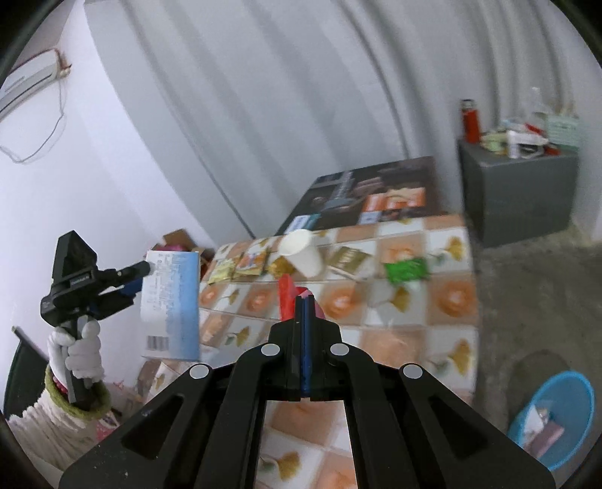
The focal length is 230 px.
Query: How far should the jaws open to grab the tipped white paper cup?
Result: 0.066 metres
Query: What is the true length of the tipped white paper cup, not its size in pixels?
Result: 0.101 metres
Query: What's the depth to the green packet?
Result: 0.363 metres
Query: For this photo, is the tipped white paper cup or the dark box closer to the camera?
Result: the tipped white paper cup
